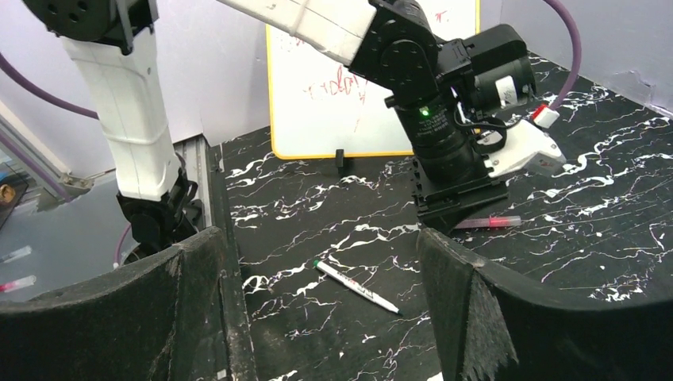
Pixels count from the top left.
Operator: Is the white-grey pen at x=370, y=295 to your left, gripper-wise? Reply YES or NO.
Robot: NO
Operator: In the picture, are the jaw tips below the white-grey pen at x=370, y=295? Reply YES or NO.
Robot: NO
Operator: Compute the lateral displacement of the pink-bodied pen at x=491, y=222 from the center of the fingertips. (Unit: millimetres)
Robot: right: 215 mm
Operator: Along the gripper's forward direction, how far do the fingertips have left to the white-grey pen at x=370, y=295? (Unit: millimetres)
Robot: approx. 92 mm
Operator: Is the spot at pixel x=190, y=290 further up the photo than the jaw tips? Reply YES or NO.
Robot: NO
